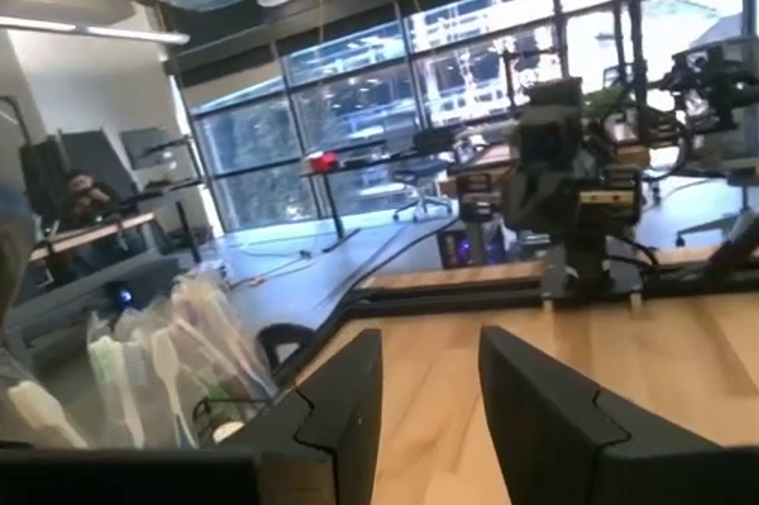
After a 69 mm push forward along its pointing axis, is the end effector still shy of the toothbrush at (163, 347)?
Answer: Yes
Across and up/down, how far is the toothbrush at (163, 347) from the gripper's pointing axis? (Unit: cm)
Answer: left: 15.4 and down: 10.3
